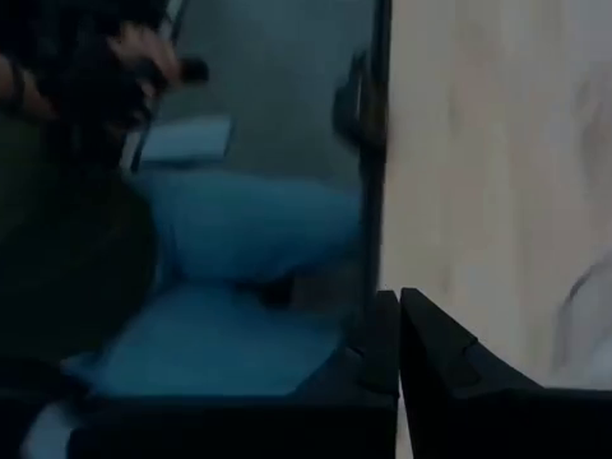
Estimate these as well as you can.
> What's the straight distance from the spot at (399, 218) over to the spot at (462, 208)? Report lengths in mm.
about 50 millimeters
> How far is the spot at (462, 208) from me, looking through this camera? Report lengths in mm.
about 301 millimeters
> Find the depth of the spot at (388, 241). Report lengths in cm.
about 32.8 centimeters
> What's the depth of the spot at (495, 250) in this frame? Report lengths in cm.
about 27.6 centimeters
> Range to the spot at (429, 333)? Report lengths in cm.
about 7.5 centimeters
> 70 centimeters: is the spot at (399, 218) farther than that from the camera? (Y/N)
N
